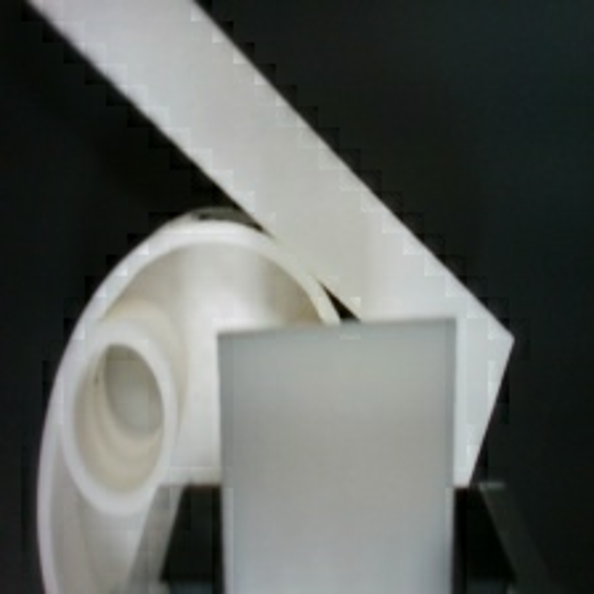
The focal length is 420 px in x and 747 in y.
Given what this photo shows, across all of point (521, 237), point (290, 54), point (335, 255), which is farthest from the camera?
point (521, 237)

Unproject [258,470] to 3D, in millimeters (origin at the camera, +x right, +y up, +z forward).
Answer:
(-8, -18, 76)

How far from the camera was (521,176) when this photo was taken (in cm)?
16.3

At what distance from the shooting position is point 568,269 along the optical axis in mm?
170

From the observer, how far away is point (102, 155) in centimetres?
13.9

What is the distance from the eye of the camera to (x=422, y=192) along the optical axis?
15.8 cm

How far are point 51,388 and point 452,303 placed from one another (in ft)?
0.446

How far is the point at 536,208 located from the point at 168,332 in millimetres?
142

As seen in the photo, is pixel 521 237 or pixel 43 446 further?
pixel 521 237

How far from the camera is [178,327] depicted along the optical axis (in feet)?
0.474

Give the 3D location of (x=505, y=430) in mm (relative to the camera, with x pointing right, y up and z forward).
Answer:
(84, -32, 174)

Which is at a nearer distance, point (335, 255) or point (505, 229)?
point (335, 255)

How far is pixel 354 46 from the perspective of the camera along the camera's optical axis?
0.485 feet

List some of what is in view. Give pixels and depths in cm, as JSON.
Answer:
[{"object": "diagonal white rail", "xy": [293, 160], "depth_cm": 11.9}, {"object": "seat", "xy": [120, 372], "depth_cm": 14.6}]

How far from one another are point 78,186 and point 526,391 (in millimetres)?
176

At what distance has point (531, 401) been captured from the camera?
17.5cm

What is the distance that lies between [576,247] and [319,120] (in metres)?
0.109

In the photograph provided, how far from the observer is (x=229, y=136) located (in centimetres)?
11.6
